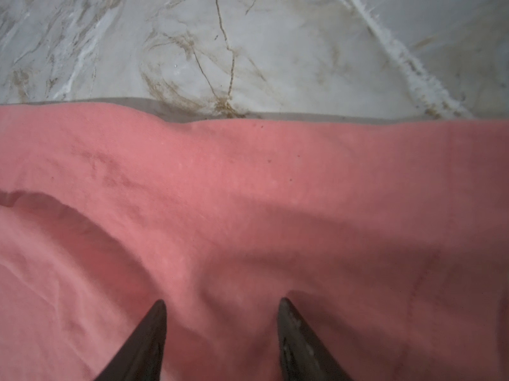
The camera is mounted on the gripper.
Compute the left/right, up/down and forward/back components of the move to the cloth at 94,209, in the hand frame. left by 8.8 cm, up by 0.8 cm, forward by 6.7 cm
